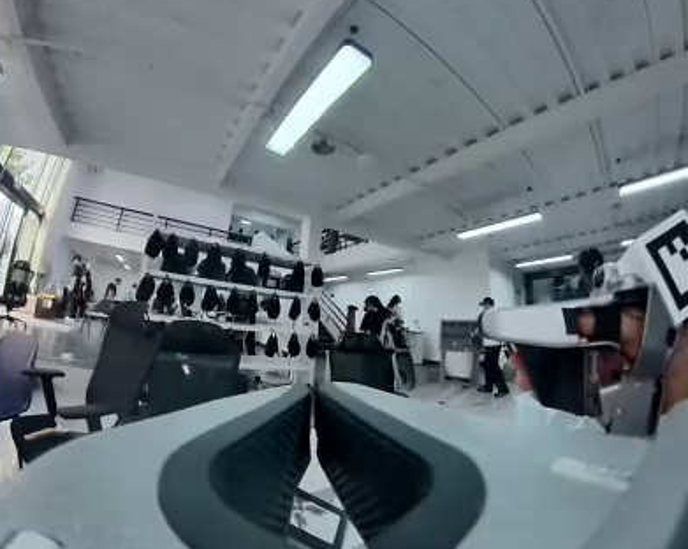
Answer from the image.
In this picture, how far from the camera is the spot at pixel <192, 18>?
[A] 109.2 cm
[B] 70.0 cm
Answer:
[A] 109.2 cm
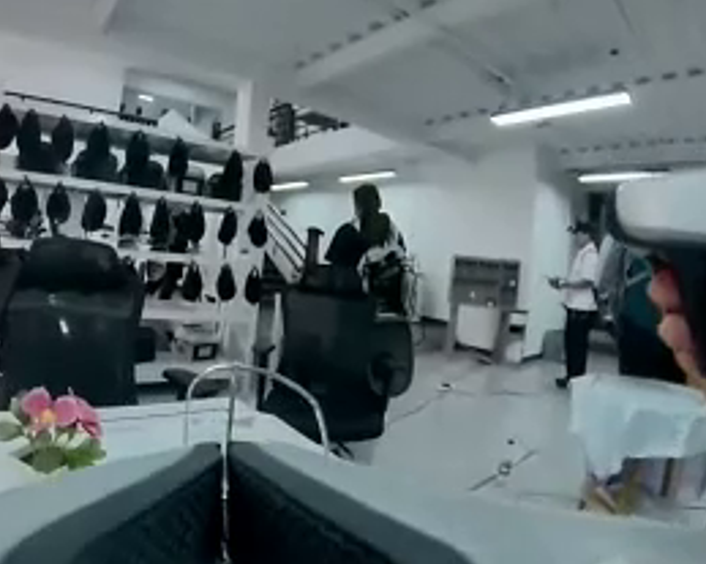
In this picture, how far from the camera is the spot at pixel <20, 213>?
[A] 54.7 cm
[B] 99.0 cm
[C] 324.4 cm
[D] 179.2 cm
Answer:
[D] 179.2 cm
